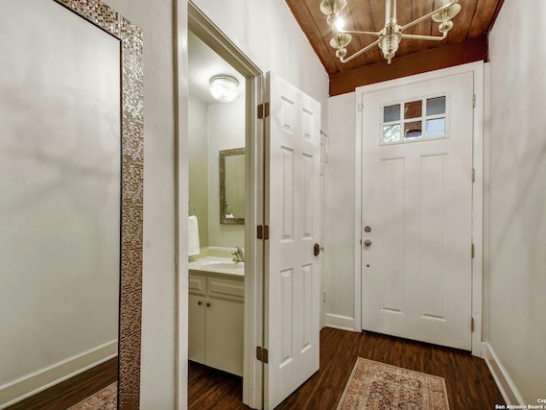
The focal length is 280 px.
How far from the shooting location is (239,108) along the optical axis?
2845 mm

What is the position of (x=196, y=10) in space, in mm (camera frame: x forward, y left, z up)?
(1213, 336, 850)

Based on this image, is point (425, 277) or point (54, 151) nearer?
point (54, 151)

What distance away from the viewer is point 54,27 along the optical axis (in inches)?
28.7

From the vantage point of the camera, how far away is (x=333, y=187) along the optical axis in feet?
10.1

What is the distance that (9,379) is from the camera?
655mm

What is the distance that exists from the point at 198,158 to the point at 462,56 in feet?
8.76

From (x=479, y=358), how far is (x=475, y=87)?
92.0 inches

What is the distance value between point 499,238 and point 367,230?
3.45 feet

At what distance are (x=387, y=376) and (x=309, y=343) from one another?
2.07 ft

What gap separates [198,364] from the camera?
7.50 ft

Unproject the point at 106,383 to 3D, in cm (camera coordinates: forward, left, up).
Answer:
(85, 51, -55)

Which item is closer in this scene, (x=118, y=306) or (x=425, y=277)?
(x=118, y=306)

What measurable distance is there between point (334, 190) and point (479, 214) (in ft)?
4.29

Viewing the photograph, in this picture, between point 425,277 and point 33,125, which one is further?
point 425,277

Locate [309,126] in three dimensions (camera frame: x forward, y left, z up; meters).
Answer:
(2.14, -0.28, 0.60)

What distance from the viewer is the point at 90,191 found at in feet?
2.70

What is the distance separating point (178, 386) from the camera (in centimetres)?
113

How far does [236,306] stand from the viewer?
2.03m

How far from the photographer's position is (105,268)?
0.86 metres

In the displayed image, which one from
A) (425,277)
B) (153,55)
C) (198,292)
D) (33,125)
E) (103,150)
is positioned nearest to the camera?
(33,125)

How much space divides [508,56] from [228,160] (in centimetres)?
235

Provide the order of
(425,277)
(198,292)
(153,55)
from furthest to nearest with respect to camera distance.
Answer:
(425,277) → (198,292) → (153,55)
